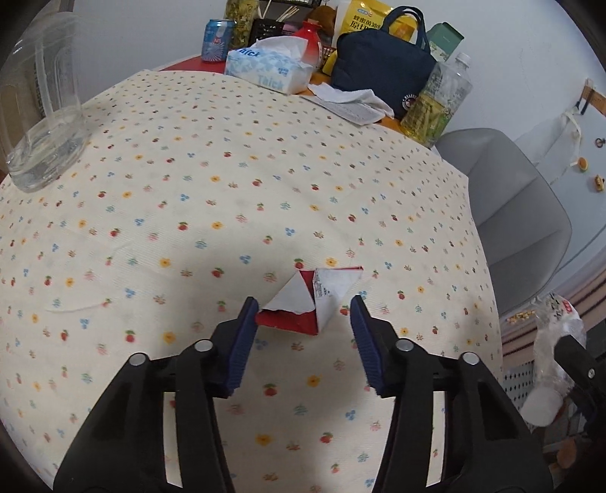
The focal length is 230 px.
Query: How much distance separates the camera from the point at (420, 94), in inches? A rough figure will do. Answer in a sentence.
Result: From where the picture was taken, the point at (420, 94) is about 14 inches away.
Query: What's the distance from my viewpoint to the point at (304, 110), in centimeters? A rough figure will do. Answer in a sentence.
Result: The depth of the point at (304, 110) is 32 centimeters.
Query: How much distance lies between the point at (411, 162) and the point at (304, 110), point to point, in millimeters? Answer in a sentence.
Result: Taking depth into account, the point at (411, 162) and the point at (304, 110) are 186 millimeters apart.
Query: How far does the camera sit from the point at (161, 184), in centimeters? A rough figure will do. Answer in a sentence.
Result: The point at (161, 184) sits 17 centimeters from the camera.
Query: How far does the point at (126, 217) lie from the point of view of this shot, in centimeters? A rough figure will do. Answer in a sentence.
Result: The distance from the camera to the point at (126, 217) is 14 centimeters.
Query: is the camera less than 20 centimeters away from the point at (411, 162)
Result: no
